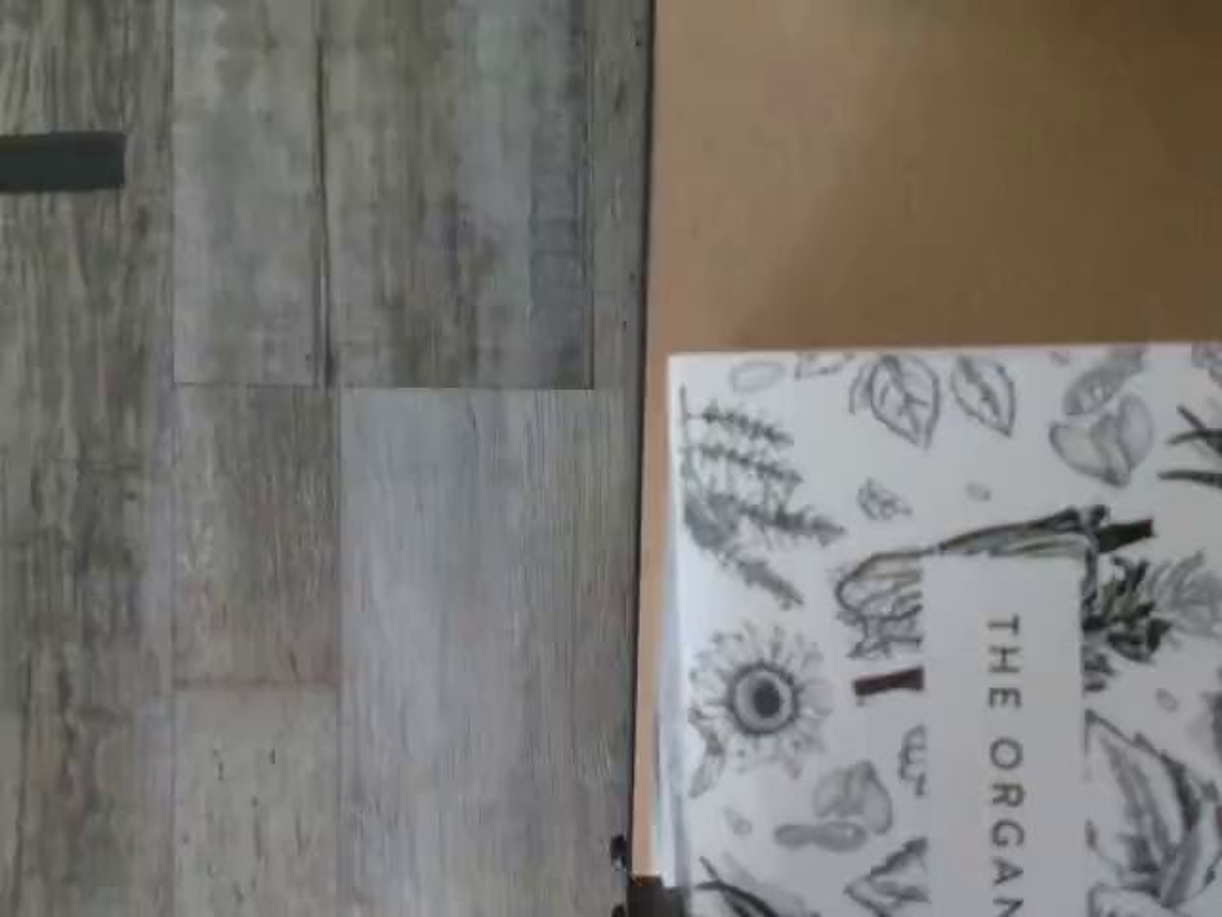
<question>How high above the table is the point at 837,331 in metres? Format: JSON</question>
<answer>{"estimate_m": 0.000}</answer>
